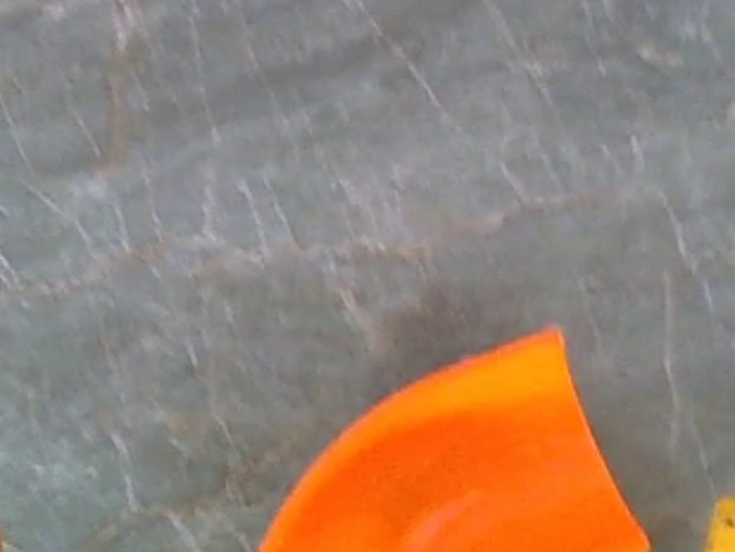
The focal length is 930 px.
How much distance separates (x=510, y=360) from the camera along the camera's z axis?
13.2 centimetres

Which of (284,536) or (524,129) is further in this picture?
(524,129)

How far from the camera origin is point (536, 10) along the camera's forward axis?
15.4cm

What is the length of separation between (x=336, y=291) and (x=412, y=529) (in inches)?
1.54

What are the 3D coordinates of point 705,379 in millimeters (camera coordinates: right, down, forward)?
(52, 16, 146)

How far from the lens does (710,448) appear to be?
0.145 m

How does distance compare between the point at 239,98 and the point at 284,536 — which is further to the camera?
the point at 239,98

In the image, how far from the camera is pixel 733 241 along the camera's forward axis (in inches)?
5.83

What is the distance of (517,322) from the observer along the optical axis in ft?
0.489

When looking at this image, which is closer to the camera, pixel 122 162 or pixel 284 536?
pixel 284 536

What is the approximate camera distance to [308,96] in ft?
0.508

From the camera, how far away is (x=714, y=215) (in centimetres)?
14.9

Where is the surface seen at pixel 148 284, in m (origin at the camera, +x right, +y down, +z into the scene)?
(-0.036, 0.001, 0.154)

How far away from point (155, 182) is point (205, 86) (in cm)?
1.8

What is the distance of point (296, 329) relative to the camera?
0.497ft

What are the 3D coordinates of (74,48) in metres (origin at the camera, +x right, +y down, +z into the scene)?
(-0.051, -0.040, 0.159)

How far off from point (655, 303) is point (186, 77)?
0.281 ft

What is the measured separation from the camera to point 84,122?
157 millimetres

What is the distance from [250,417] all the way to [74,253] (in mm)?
40

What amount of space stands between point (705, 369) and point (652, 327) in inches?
0.40

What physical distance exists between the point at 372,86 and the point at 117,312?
5.6 cm
